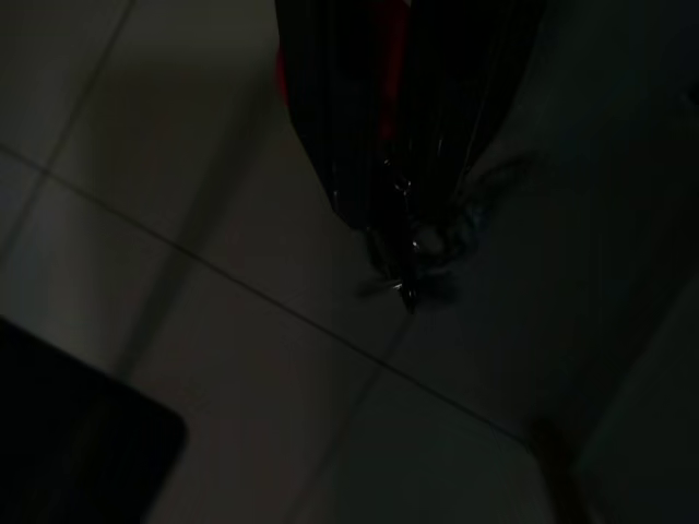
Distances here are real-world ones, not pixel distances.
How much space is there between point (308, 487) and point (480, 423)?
0.310 meters

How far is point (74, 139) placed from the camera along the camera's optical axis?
68.1 cm

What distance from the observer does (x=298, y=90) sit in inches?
2.69

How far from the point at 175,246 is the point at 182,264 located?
0.032 metres

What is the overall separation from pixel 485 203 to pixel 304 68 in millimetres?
623

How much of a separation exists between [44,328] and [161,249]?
10.12 inches

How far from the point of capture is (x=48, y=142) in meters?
0.683

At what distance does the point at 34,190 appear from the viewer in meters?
0.695

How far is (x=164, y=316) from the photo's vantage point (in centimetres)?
70.2

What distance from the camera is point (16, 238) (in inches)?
27.90

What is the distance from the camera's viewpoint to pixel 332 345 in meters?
0.693

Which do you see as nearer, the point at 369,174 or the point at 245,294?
the point at 369,174

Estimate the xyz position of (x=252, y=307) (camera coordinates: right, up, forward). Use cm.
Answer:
(-15.5, -5.9, 68.8)

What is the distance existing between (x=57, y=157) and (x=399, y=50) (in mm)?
791

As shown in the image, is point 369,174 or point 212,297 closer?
point 369,174

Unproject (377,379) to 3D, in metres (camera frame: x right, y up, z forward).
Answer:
(0.042, -0.176, 0.699)

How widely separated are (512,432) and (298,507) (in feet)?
1.262

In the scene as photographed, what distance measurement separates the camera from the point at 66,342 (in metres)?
0.726

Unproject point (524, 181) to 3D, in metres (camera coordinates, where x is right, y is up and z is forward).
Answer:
(0.259, 0.131, 0.645)

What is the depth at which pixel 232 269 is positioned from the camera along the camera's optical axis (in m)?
0.680
